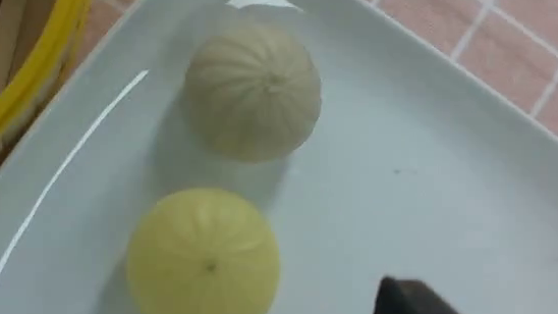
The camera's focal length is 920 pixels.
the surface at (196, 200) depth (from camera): 32 centimetres
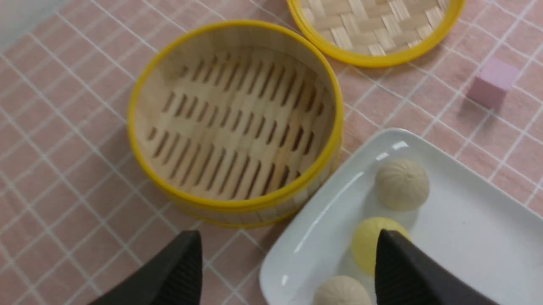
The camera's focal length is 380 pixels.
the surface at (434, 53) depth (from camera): 48 centimetres
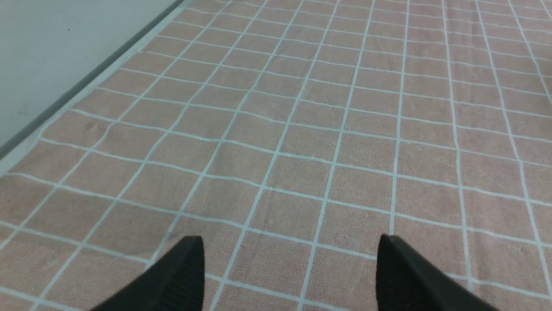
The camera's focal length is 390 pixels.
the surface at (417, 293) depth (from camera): 9 centimetres
